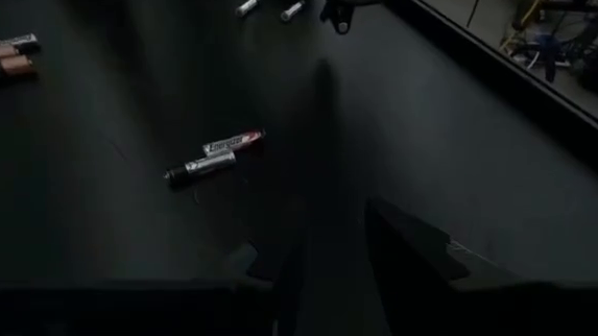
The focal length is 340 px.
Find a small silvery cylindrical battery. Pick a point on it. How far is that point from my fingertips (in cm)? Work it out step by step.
Where the fingertips would meet: at (333, 208), depth ≈ 10.9 cm
Small silvery cylindrical battery: at (189, 170), depth ≈ 21.0 cm
Ahead = object depth - fingertip depth = 21.0 - 10.9 = 10.1 cm
Right of the fingertips ≈ -7.9 cm
Down from the fingertips ≈ -0.6 cm
Straight-line distance = √(ahead² + right² + down²) = √(10.1² + (-7.9)² + (-0.6)²) = 12.8 cm
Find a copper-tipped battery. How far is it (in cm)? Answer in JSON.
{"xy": [16, 66], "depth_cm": 25.8}
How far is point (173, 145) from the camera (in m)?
0.232
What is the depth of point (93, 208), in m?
0.193
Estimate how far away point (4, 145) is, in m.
0.218
